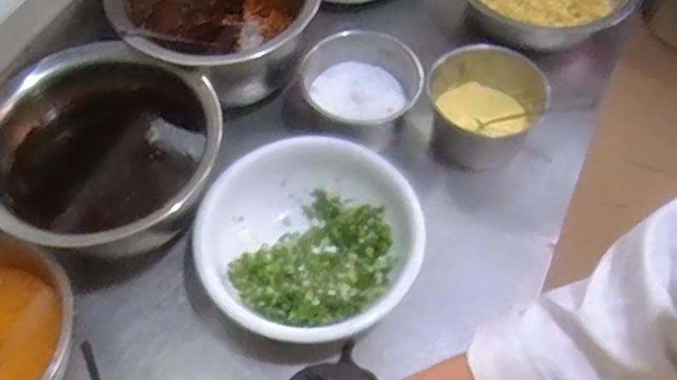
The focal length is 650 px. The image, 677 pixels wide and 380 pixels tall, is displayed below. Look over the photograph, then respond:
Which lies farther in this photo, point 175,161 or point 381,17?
point 381,17

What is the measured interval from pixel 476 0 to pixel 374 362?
0.493 m

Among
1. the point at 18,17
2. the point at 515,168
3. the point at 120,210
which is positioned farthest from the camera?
the point at 515,168

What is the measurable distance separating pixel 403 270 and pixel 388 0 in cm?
47.4

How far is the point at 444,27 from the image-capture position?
0.988 m

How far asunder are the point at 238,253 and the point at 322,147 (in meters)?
0.160

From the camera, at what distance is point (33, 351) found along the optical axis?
68.3cm

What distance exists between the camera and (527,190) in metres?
0.823

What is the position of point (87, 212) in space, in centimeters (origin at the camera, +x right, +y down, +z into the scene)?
(-27.7, 2.4, 71.6)

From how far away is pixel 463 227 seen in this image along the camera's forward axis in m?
0.795

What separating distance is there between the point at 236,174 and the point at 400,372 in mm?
293

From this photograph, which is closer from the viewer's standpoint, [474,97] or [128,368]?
[128,368]

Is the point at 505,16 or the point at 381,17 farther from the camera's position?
the point at 381,17

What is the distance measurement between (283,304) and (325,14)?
1.698 ft

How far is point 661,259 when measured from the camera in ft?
1.323

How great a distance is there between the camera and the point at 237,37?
86.8 cm

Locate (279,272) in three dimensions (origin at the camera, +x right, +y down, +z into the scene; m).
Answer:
(-0.066, 0.093, 0.734)

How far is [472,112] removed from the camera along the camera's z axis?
82.9 centimetres

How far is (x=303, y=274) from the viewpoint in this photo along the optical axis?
0.722 meters

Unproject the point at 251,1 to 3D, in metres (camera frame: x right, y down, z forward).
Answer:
(-0.121, -0.263, 0.904)

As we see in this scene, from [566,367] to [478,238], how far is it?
375mm

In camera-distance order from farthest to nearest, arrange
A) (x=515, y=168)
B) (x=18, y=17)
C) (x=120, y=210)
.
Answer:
(x=515, y=168) → (x=120, y=210) → (x=18, y=17)

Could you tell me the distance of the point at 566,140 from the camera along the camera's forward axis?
33.69 inches
